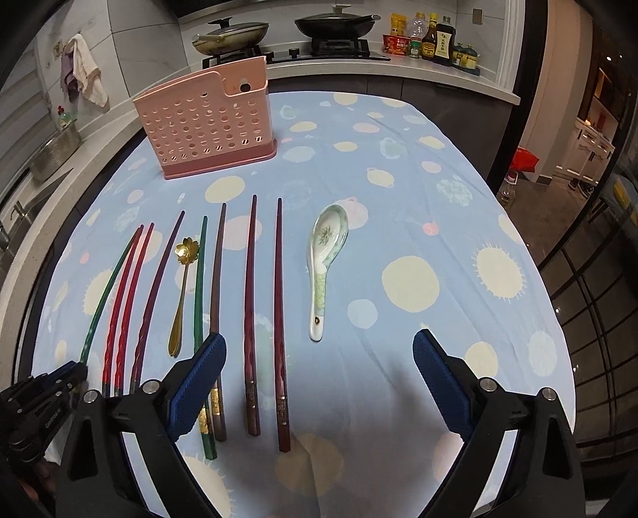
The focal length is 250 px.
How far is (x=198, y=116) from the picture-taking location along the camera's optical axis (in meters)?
0.245

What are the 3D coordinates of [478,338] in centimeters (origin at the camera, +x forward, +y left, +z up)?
(16.9, -13.1, -5.8)

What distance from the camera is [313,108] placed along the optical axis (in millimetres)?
431

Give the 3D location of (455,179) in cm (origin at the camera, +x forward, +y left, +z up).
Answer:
(28.7, -18.4, 12.0)

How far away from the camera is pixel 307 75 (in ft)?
1.940

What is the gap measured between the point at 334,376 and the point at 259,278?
10.3cm

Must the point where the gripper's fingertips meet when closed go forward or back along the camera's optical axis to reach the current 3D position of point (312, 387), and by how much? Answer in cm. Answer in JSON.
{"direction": "forward", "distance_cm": 2.8}

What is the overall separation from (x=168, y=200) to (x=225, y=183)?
0.088 metres

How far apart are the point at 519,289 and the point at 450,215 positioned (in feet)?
0.372

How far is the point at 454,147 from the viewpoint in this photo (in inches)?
13.62

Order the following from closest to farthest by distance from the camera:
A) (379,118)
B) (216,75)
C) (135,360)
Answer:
(135,360)
(216,75)
(379,118)

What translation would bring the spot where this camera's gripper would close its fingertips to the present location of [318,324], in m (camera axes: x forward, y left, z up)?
(0.053, 0.002, -0.006)

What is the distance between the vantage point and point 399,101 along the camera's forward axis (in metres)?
0.452

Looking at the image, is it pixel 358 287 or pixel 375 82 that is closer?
pixel 358 287

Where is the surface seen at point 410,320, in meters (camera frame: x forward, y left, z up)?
(0.182, -0.071, -0.042)

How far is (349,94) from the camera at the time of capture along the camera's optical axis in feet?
1.457

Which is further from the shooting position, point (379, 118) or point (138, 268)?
point (379, 118)

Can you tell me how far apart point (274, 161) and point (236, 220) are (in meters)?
0.116

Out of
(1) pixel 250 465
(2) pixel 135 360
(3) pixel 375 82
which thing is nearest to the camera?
(1) pixel 250 465

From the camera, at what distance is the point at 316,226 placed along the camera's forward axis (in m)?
0.216

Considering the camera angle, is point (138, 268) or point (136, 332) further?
point (138, 268)

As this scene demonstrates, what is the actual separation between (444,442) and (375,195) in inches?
9.81

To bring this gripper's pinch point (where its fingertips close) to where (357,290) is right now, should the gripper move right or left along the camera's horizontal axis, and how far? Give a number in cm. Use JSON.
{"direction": "right", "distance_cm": 2.9}

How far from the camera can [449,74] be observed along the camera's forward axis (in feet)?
1.841

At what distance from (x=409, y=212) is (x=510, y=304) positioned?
0.471 ft

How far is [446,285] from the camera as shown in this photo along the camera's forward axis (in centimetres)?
19.9

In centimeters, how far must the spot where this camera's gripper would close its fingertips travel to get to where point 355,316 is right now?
6.3
